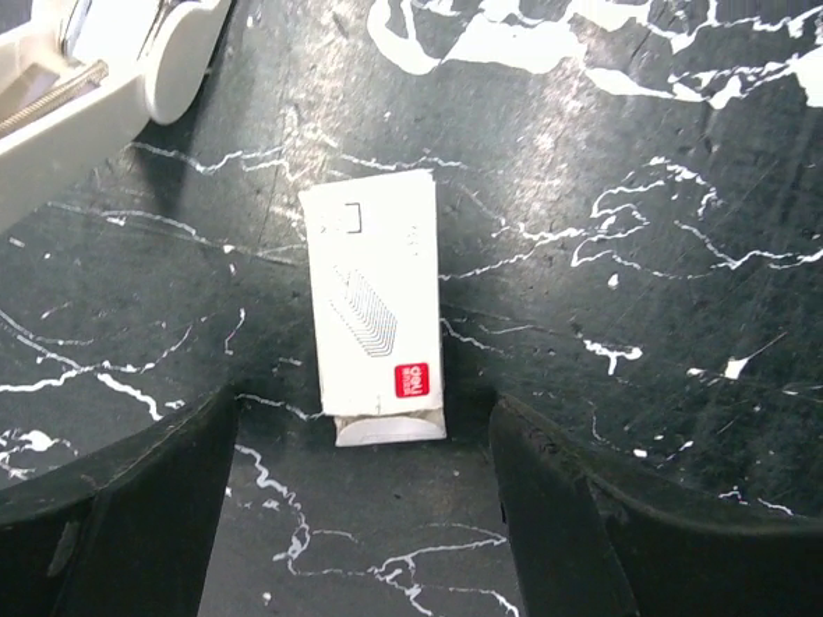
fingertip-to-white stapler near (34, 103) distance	10 cm.
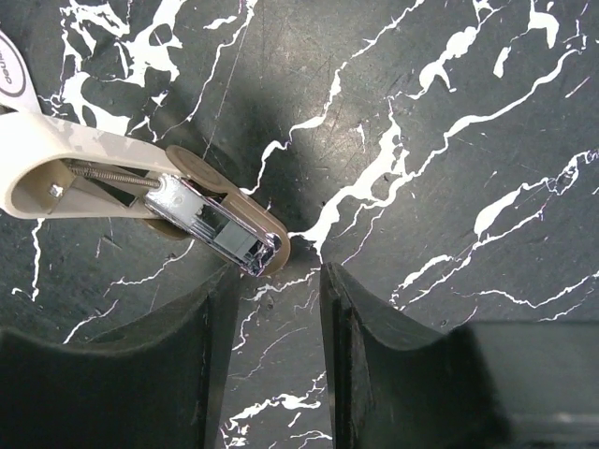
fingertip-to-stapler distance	8 cm.
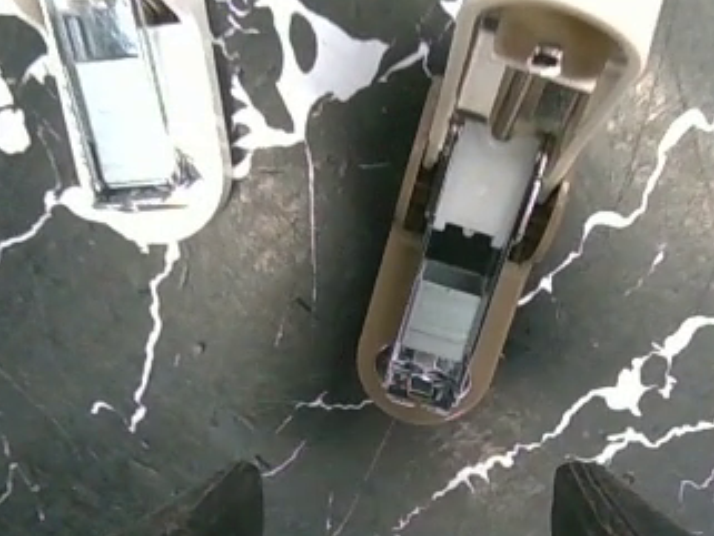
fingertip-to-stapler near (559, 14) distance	8 cm.
